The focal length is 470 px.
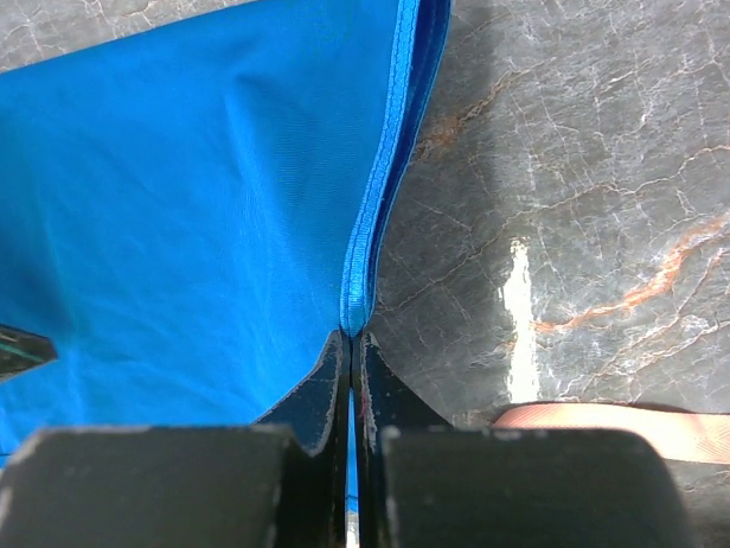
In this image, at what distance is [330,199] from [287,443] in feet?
0.633

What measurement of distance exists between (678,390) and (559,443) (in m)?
0.217

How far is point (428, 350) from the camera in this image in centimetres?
22.9

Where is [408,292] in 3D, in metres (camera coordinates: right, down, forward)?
(0.021, 0.009, 0.226)

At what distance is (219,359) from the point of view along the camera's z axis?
10.28 inches

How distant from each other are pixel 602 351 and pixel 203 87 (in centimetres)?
22.7

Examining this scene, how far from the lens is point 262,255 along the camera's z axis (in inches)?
9.45

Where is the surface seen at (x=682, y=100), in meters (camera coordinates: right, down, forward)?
(0.127, -0.070, 0.186)

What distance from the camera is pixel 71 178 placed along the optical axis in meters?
0.254

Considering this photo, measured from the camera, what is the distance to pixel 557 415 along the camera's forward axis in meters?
0.217

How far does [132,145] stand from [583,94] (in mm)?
219

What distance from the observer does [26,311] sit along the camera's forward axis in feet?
0.927

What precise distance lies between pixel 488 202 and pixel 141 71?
0.602ft

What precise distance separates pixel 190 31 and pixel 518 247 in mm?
187

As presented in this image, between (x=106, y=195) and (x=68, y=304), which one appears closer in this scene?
(x=106, y=195)

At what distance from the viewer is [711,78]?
18.3 centimetres

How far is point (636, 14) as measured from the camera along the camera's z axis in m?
0.184

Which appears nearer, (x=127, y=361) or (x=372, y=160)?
(x=372, y=160)

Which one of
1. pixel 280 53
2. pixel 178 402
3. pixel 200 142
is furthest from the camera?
pixel 178 402

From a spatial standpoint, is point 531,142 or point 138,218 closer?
point 531,142

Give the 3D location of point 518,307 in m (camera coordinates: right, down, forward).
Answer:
(0.071, 0.016, 0.215)

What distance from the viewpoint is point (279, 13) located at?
209 mm

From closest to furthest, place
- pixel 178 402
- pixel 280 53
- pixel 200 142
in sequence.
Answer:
pixel 280 53 < pixel 200 142 < pixel 178 402
